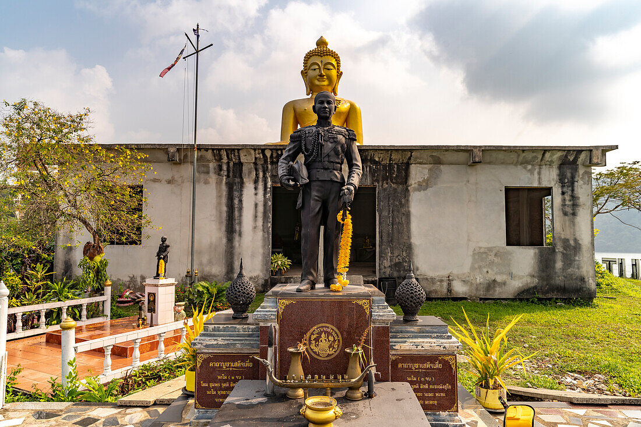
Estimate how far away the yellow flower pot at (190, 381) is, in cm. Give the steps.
Edge pixels: (190, 370), (189, 392)
Actual size ≈ 26.3 cm
Size in pixels = √((190 - 189)² + (392 - 370)²) = 22 px
Focal length ≈ 380 px
Distance = focal length × actual size / size in pixels = 380 × 26.3 / 22 = 454.3 cm
